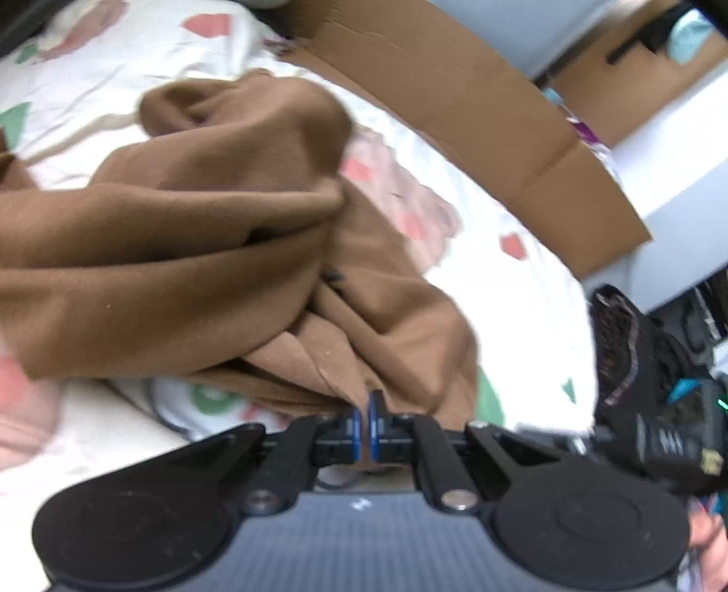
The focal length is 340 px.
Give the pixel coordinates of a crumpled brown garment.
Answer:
(181, 237)

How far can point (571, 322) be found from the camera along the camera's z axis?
1.626 ft

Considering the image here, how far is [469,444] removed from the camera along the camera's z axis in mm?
88

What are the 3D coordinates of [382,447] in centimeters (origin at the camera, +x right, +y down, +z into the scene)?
(0.6, 4.0, 9.8)

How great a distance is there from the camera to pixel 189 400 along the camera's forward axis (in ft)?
0.56

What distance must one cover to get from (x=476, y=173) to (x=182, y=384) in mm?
591

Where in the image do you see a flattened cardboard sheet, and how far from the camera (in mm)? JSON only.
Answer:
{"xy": [455, 100], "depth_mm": 488}

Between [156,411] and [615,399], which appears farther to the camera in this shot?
[615,399]

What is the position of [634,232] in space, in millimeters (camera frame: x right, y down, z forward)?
(510, -163, 458)

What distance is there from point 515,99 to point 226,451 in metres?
0.62

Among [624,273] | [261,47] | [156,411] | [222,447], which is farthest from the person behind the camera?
[624,273]

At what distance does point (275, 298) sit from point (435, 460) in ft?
0.38

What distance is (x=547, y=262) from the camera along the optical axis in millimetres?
533

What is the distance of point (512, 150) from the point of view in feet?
1.65

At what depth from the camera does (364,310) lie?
0.21m

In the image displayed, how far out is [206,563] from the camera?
0.04 metres

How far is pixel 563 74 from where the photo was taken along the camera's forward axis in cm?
54.9

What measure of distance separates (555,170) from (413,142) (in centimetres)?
26.1

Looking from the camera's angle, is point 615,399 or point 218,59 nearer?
point 218,59
